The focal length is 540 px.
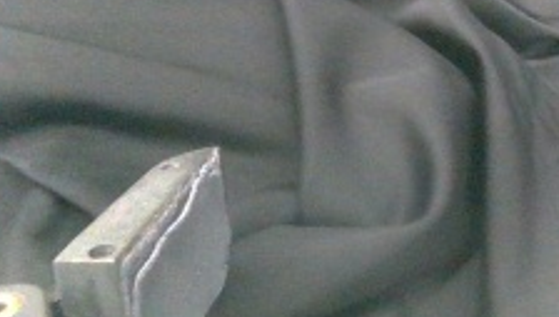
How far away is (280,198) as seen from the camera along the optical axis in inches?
5.63

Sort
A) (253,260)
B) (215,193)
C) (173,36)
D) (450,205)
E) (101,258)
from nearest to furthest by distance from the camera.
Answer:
(101,258) → (215,193) → (253,260) → (450,205) → (173,36)

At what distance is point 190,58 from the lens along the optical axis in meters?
0.164

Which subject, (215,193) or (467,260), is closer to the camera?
(215,193)

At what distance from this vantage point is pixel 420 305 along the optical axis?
0.138 meters

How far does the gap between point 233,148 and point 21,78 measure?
0.058 m

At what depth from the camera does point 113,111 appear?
14.6cm

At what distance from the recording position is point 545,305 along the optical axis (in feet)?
0.441

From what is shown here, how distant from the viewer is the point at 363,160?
0.489ft

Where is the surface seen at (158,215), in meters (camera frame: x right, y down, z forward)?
(-0.016, 0.008, 0.077)

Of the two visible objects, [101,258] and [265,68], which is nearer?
[101,258]

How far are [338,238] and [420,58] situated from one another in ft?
0.203

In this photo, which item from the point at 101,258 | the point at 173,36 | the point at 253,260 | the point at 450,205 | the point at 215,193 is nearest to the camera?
the point at 101,258

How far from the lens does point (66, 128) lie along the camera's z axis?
0.487ft

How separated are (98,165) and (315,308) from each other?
0.062 m

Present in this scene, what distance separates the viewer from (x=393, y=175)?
147 mm

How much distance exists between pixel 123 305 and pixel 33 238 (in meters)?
0.066

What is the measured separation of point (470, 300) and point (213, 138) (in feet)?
0.265

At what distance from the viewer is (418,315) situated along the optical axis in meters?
0.138

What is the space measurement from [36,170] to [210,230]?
5.8cm

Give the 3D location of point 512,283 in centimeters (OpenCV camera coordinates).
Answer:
(6.2, 3.3, 13.7)

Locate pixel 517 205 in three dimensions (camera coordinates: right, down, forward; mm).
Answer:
(67, 13, 144)

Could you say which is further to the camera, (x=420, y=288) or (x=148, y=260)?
(x=420, y=288)
